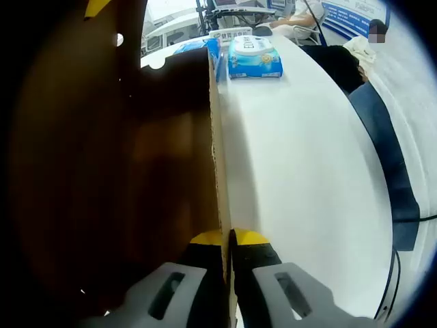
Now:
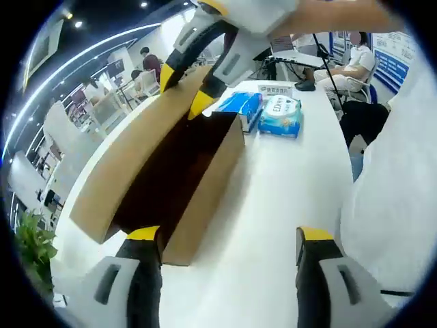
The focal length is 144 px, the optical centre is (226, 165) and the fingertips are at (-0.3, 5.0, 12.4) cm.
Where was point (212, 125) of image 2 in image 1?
[169, 75]
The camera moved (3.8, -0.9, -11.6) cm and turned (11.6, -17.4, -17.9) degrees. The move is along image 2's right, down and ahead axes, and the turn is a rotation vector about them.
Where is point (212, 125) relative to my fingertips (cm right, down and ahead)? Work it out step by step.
In image 1: (169, 75)
Lens distortion: too large to triangulate
Depth by eye ~ 31.8 cm
Right of the camera ~ -3.4 cm
Down from the camera ~ -9.2 cm
Offset = (right, down, depth) - fingertips = (-3.4, -9.2, 31.8) - (-0.3, 5.0, 12.4) = (-3.1, -14.2, 19.4) cm
Between the fingers? no
